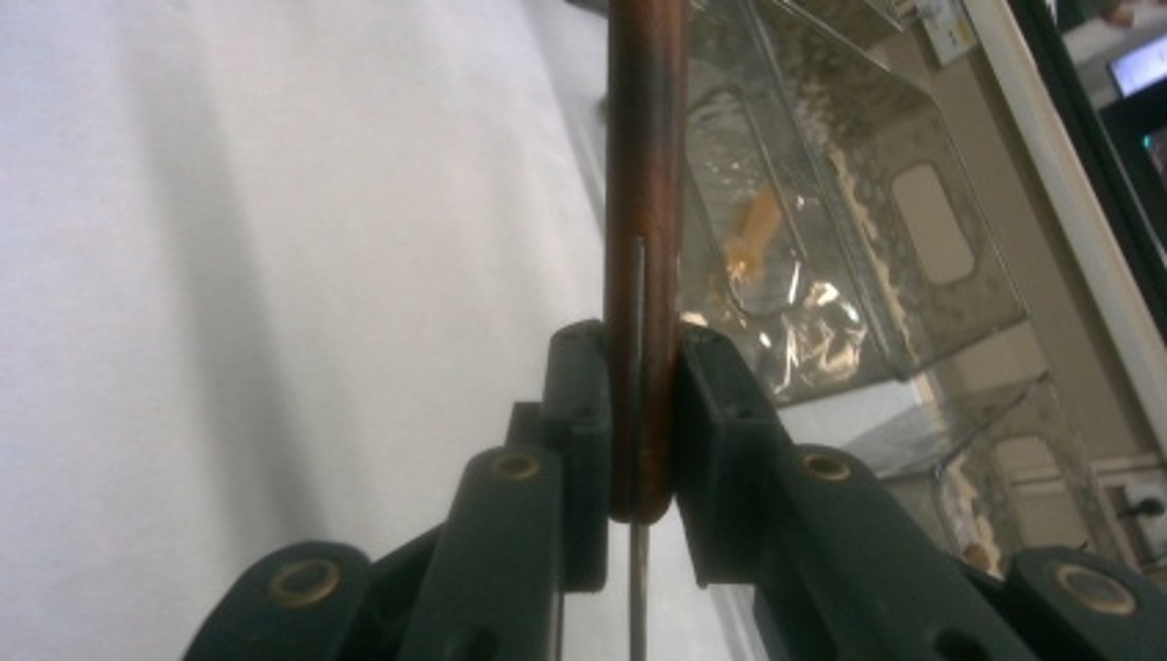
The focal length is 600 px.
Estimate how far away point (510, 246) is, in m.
0.201
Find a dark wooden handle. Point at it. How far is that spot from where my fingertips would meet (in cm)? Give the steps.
Where the fingertips would meet: pixel (629, 366), depth ≈ 11.2 cm
Dark wooden handle: pixel (637, 172), depth ≈ 8.7 cm
Forward = object depth - fingertip depth = 8.7 - 11.2 = -2.5 cm
Right of the fingertips ≈ -0.1 cm
Down from the fingertips ≈ -3.0 cm
Total distance = sqrt(forward^2 + right^2 + down^2) = sqrt((-2.5)^2 + (-0.1)^2 + (-3.0)^2) = 3.9 cm
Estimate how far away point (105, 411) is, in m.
0.115
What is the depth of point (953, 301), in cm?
39.6
